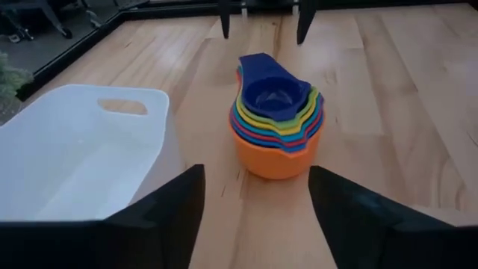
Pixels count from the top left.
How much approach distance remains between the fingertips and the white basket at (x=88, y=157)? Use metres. 0.145 metres
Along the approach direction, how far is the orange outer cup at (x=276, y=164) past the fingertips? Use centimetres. 8.4 centimetres
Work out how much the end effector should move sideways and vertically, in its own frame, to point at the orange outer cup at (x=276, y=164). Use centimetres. 1.9 centimetres right, then 3.5 centimetres down
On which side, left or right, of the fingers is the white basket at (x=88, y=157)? left
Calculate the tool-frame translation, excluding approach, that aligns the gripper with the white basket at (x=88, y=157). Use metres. 0.179 metres left, then 0.057 metres down
